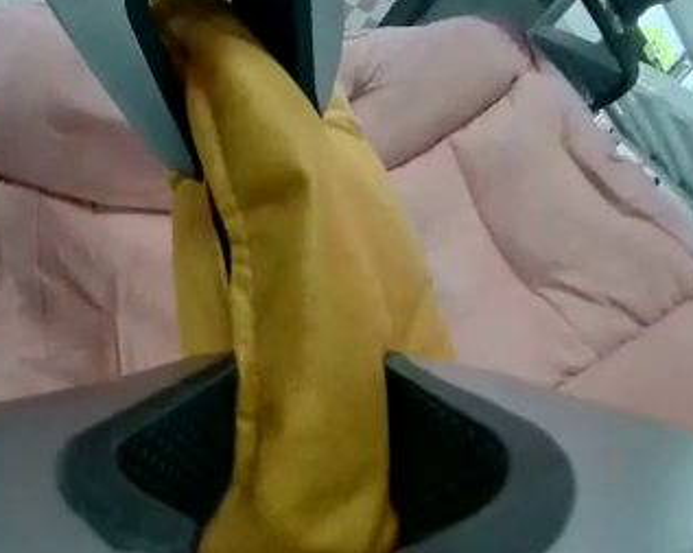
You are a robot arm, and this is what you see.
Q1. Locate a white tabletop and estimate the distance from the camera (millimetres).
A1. I can't tell, because I don't see any white tabletop.

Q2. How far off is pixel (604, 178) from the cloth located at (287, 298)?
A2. around 425 millimetres

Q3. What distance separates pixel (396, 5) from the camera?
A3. around 394 millimetres

